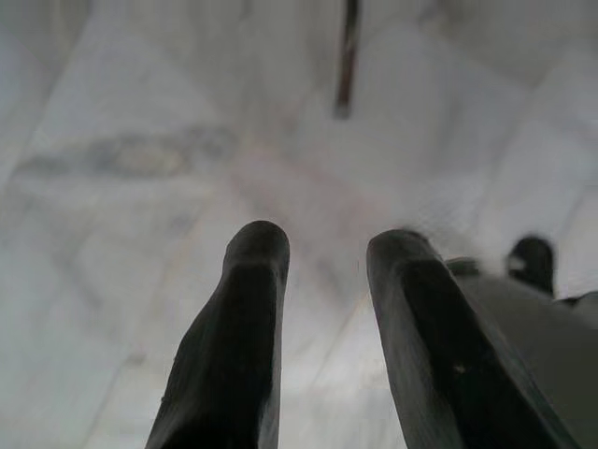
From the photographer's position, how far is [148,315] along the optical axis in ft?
2.097

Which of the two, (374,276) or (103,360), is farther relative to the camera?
(103,360)

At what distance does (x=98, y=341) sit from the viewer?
64.4cm

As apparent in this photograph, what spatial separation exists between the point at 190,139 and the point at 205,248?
7.07 inches

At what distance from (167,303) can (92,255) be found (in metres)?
0.148

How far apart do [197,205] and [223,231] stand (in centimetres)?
6.0

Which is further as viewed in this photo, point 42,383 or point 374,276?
point 42,383

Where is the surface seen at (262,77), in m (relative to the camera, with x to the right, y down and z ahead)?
(-0.062, -0.238, 0.623)

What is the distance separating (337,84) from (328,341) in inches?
16.46

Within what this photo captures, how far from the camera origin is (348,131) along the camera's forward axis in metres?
0.615

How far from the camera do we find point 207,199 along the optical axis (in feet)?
2.058

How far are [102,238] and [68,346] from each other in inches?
7.61

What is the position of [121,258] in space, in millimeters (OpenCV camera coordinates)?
(-296, 59, 636)

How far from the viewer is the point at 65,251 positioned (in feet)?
2.096

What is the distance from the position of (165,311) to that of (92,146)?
0.299m

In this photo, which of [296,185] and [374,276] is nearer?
[374,276]

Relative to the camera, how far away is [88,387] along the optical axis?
649mm

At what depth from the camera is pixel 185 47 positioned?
25.01 inches

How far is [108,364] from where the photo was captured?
64.6 cm

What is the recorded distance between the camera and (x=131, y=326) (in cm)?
64.1

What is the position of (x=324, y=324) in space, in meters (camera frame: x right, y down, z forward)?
(0.040, 0.166, 0.633)
